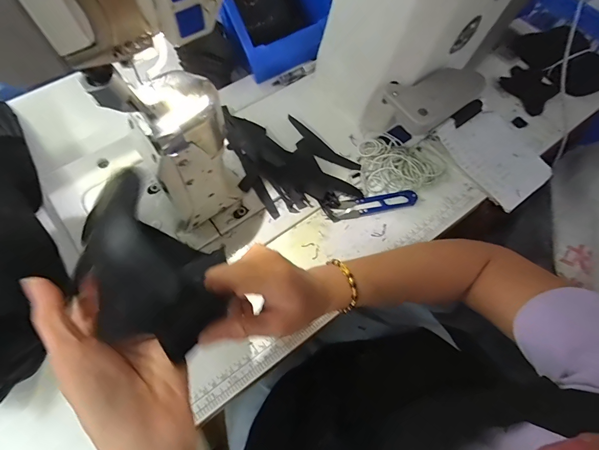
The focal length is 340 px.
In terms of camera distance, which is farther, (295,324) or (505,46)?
(505,46)

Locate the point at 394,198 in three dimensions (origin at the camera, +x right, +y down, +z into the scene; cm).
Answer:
(12.3, -3.4, 43.4)

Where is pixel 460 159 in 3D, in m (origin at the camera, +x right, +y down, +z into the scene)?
(0.215, -0.088, 0.450)

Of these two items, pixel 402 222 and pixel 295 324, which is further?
pixel 402 222

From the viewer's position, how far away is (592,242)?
42.9cm

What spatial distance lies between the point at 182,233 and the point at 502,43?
22.77 inches

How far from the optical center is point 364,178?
17.41 inches

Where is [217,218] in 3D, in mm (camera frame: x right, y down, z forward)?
(-98, -8, 403)

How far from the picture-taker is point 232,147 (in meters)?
0.431

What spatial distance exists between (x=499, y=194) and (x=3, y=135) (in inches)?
25.08

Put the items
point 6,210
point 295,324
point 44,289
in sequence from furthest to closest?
point 6,210
point 295,324
point 44,289

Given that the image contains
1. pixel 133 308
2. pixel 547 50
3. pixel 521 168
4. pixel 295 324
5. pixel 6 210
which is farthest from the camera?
pixel 547 50

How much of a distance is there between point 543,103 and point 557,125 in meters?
0.040

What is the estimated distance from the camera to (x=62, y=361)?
0.188 meters

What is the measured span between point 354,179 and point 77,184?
347mm

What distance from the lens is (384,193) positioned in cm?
44.1

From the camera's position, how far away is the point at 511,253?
364 mm

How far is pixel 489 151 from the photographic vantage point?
45.8 centimetres

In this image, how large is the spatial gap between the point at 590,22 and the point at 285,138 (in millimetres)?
1030

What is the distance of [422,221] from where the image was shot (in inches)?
16.74

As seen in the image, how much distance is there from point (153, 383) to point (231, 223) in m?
0.225

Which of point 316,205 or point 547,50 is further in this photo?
point 547,50

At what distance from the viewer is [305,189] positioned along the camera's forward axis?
1.387 ft
